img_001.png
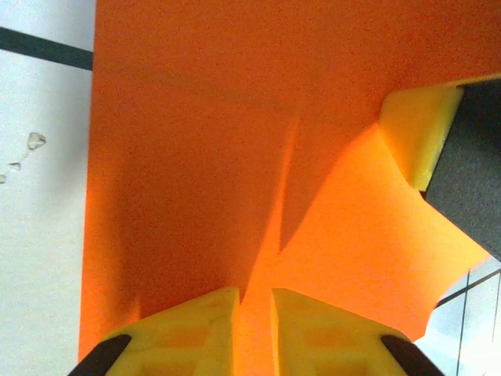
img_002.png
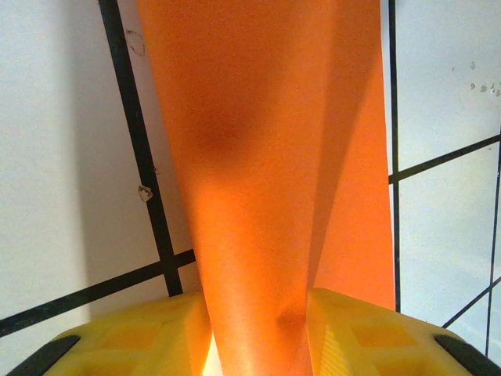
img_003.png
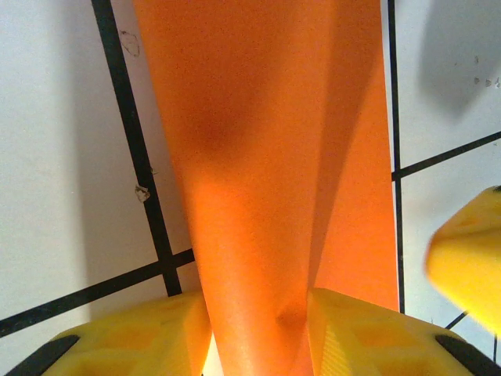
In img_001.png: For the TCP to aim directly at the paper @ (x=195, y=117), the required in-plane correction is one inch left and two inches up.
